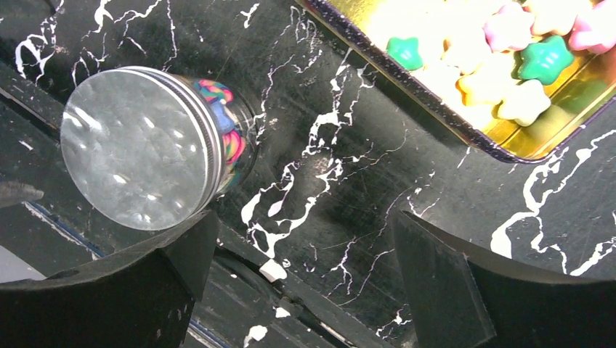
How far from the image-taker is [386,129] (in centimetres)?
19.6

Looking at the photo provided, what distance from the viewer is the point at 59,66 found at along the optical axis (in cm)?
22.8

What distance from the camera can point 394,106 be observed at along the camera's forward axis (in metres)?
0.192

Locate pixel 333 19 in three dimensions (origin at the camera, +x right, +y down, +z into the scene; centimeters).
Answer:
(1.2, -7.3, 14.5)

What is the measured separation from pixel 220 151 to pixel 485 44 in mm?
147

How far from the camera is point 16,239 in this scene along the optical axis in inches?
10.76

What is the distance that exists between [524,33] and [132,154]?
204mm

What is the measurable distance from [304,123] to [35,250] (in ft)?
0.866

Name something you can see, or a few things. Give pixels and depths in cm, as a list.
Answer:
- gold tin (538, 138): 15.2 cm

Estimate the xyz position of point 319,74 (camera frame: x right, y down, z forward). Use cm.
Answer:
(0.7, -6.4, 19.6)

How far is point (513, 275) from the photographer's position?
0.224 feet

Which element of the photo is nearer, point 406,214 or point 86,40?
point 406,214

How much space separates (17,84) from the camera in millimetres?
243

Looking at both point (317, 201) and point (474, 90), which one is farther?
point (317, 201)

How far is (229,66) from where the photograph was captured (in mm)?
205

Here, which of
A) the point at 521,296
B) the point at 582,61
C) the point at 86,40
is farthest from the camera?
the point at 86,40

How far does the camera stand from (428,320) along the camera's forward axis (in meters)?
0.106

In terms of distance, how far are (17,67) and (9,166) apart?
0.275 feet
